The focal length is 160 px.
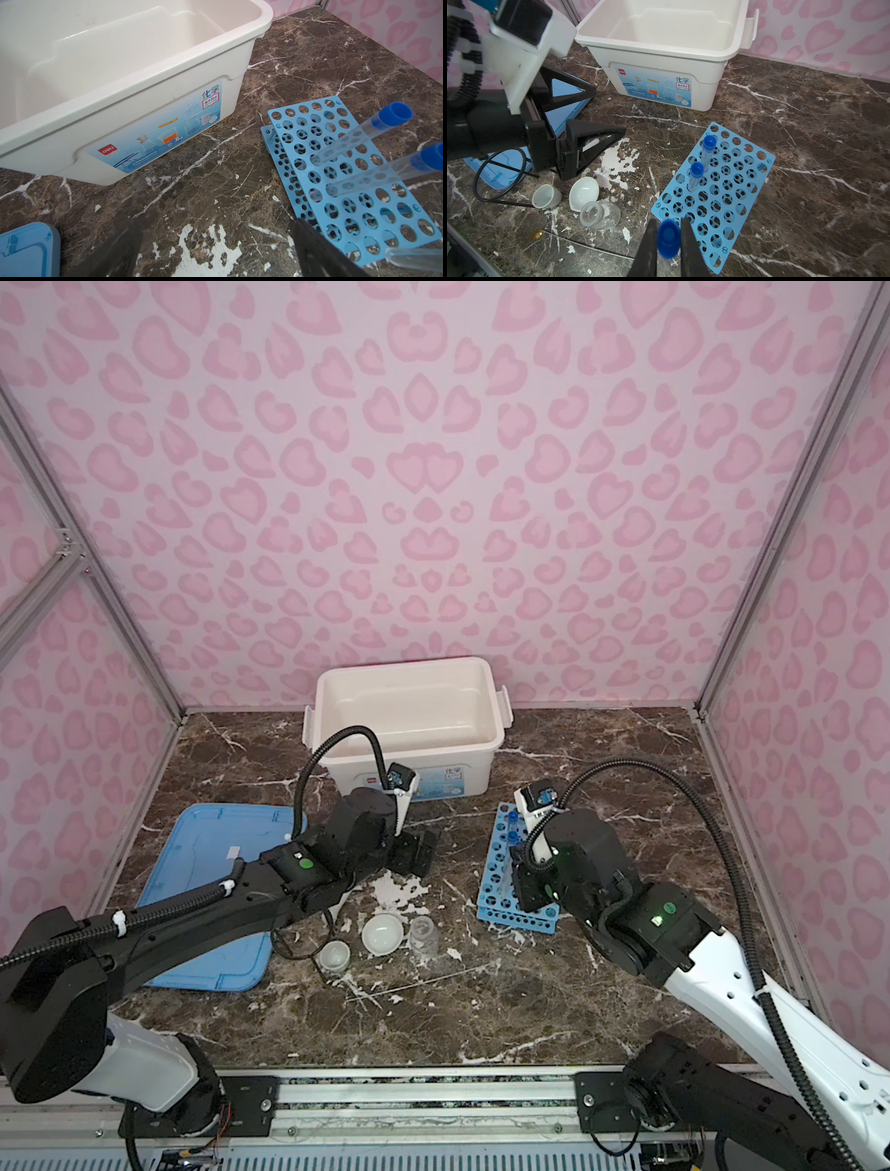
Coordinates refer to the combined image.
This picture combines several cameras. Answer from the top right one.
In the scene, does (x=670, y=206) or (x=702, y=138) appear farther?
(x=702, y=138)

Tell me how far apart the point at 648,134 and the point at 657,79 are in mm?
125

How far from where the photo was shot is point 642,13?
0.435m

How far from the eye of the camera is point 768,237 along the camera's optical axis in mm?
272

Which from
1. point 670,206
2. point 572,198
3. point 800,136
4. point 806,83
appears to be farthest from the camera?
point 806,83

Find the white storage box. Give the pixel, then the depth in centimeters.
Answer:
(663, 62), 29.2 centimeters

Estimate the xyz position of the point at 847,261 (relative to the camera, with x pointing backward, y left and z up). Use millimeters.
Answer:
(-247, -289, -184)

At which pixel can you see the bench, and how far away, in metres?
(806, 144), 0.336 metres

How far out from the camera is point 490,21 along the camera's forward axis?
105 millimetres

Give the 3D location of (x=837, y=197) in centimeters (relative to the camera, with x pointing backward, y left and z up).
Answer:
(-28.7, -31.7, -10.1)

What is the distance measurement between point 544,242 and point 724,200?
0.357 m

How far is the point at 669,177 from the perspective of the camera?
0.337 metres

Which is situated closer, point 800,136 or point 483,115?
point 483,115

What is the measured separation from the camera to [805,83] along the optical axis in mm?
406

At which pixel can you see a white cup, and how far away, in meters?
(546,196), 0.321 meters

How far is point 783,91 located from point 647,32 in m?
0.413

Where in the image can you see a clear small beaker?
(600, 214)

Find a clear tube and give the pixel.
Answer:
(669, 241)

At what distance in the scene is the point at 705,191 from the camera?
0.861 ft

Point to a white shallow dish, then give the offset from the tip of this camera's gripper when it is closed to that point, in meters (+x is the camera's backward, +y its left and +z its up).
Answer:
(583, 191), offset (-0.232, 0.175, -0.054)

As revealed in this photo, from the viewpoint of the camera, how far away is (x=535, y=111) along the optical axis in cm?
15.0

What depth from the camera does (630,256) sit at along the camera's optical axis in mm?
282

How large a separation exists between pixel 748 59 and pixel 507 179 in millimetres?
716
